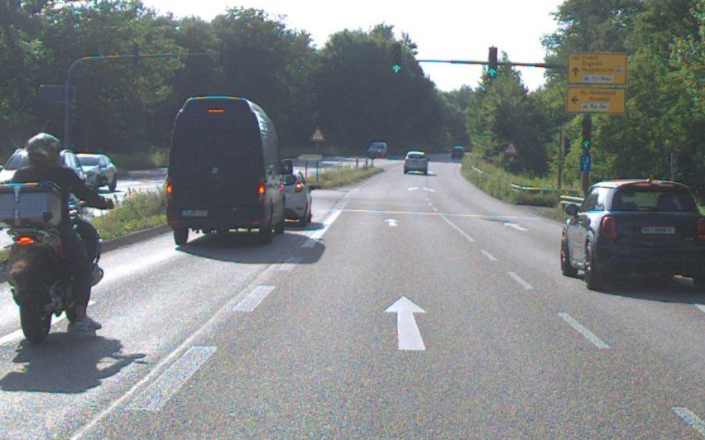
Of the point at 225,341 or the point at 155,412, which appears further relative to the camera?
the point at 225,341

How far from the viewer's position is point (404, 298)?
53.3ft

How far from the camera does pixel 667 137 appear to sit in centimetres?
7294

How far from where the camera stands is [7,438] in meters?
7.89

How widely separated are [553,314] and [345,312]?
7.49 ft

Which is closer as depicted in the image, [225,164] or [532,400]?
[532,400]

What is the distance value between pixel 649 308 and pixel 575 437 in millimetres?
7862

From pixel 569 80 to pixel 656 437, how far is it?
44187 millimetres

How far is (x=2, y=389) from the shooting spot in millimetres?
9558

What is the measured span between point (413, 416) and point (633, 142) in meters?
68.6

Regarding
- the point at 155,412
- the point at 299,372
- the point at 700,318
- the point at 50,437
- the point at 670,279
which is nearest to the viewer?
the point at 50,437

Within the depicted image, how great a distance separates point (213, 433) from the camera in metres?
8.02

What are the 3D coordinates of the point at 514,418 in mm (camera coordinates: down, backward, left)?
(1192, -8453, -1026)

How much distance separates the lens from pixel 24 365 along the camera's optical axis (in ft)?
34.9

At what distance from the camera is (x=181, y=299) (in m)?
16.0

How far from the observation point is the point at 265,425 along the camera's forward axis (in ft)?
26.9

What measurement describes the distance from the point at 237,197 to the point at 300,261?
388 centimetres

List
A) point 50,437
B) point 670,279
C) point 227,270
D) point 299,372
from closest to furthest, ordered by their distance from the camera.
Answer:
point 50,437 → point 299,372 → point 670,279 → point 227,270

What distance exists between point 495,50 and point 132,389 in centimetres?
4296

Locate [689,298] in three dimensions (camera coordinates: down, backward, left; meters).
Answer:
(0.96, -16.72, -4.26)

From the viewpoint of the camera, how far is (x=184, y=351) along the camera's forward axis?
449 inches

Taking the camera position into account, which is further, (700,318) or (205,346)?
(700,318)

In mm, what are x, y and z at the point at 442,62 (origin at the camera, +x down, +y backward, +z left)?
(-5838, -51623, -3483)
